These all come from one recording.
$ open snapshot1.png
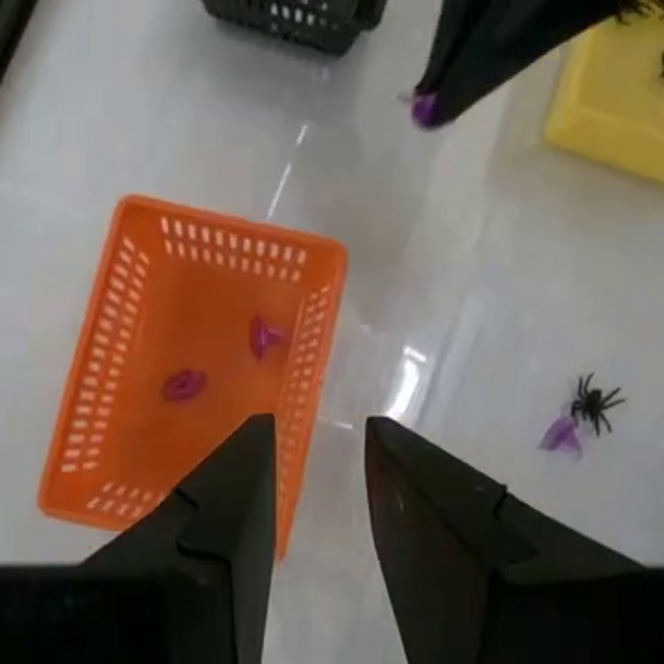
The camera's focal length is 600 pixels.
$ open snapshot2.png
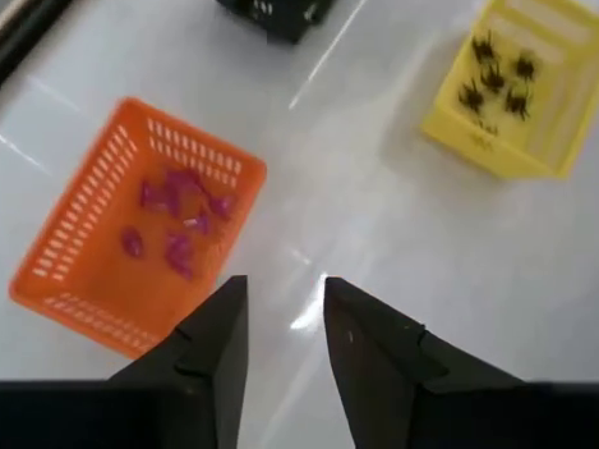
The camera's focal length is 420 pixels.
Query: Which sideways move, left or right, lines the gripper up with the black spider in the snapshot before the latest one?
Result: Right.
